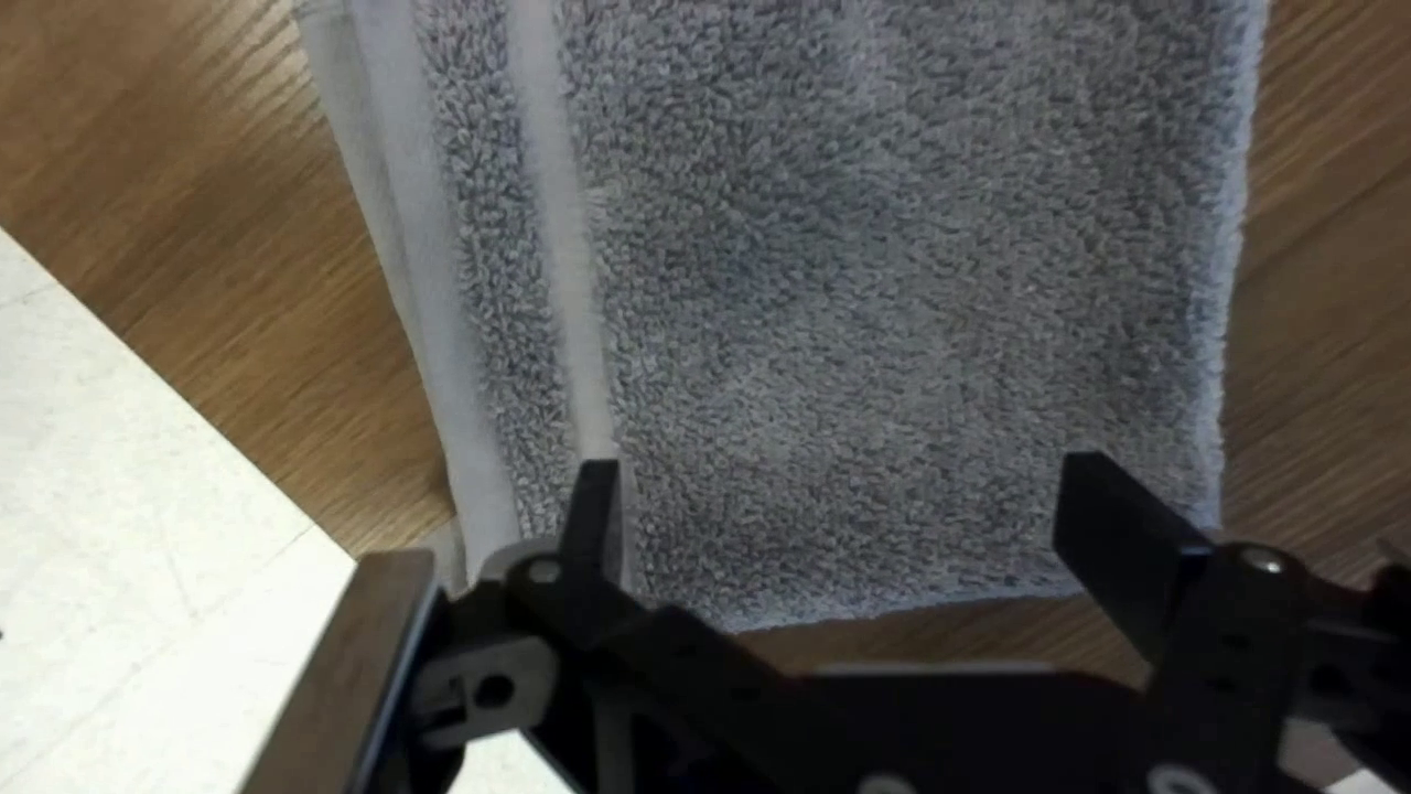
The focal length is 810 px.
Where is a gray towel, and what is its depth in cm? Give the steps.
Pixel: (830, 279)
Edge pixels: (404, 314), (1226, 314)
Size in the image = 1226 - 404 = 822 px
Actual size ~ 17.5 cm
Depth = focal length * actual size / size in the image = 810 * 17.5 / 822 = 17.2 cm
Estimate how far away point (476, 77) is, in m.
0.152
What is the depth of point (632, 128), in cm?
15.7
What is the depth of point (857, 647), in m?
0.209
